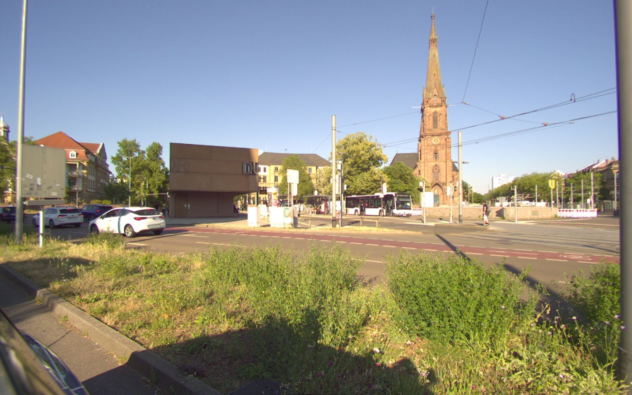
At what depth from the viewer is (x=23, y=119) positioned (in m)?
12.1

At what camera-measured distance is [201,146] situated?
34.3 meters

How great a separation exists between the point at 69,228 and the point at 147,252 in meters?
17.7

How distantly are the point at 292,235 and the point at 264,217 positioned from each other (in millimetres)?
17193

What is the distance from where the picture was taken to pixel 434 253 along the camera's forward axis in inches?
411

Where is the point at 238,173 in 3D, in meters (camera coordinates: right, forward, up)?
(-7.91, 35.78, 2.39)

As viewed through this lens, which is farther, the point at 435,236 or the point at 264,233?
the point at 264,233

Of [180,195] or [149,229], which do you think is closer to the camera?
[149,229]

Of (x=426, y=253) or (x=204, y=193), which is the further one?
(x=204, y=193)

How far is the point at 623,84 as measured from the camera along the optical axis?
7.90 feet

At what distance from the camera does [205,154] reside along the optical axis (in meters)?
34.5

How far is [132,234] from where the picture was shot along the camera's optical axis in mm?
15542

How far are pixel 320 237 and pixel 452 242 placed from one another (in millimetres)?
5579

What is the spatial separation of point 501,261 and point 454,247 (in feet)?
9.89

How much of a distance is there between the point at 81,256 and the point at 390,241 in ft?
35.2

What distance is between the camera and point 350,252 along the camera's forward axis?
10.6 metres

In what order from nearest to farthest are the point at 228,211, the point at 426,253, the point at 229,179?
the point at 426,253
the point at 229,179
the point at 228,211

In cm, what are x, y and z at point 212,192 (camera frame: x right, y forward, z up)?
(-1036, 3460, 40)

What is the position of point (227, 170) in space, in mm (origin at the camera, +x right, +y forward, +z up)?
(-8989, 35324, 2705)

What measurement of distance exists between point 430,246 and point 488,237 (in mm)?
5721

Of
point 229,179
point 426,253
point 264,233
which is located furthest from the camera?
point 229,179

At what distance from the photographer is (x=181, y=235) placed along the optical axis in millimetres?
17279

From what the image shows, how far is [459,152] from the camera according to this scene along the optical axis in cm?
2596
